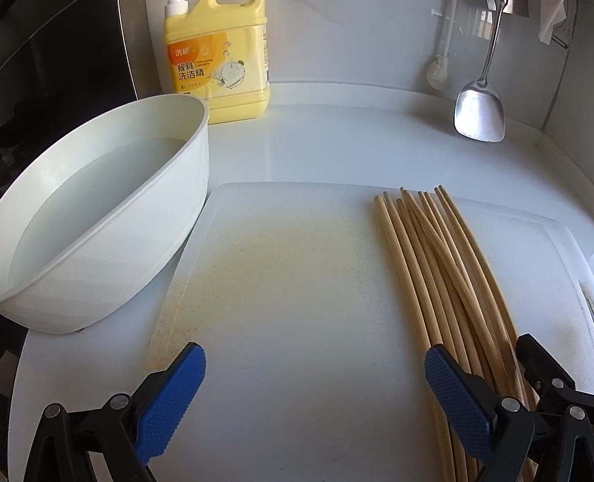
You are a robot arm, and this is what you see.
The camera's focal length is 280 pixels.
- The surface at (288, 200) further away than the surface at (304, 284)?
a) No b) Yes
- b
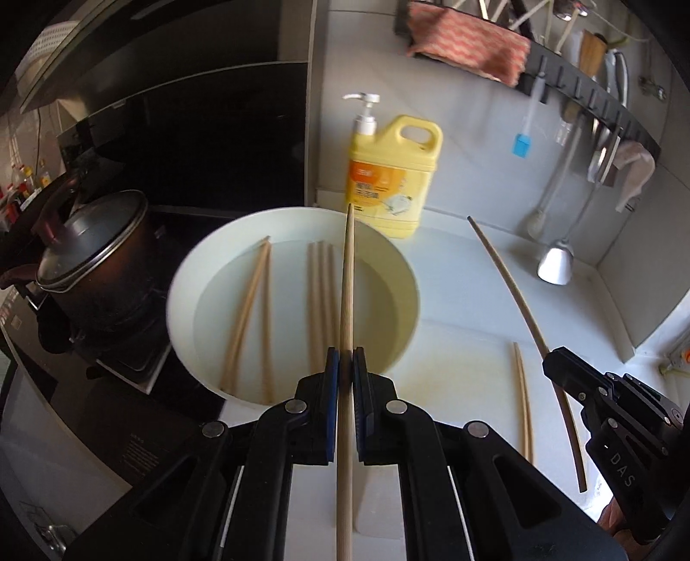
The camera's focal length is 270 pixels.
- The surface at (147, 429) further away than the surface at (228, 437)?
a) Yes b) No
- a
